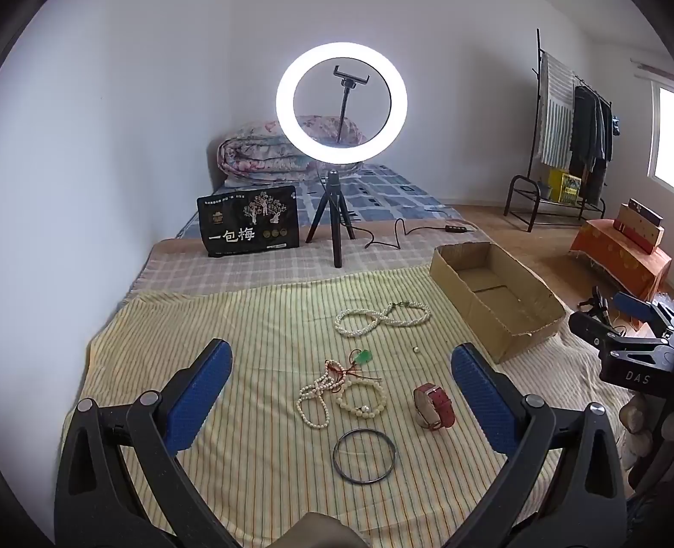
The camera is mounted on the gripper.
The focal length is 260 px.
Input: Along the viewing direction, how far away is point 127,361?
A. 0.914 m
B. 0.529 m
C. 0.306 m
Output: C. 0.306 m
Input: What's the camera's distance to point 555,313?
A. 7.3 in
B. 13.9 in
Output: B. 13.9 in
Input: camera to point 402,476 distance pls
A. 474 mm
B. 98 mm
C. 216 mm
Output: C. 216 mm
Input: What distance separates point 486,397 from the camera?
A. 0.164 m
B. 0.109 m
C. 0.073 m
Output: C. 0.073 m
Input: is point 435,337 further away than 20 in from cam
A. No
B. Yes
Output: A. No
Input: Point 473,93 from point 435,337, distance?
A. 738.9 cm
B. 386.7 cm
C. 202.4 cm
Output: C. 202.4 cm
